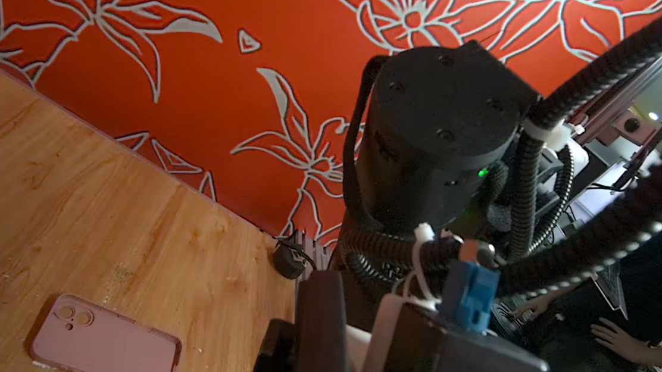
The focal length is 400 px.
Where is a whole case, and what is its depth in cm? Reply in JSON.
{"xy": [105, 345], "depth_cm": 43.7}
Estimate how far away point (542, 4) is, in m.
0.663
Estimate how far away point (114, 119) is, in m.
0.752
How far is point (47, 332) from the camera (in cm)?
40.9
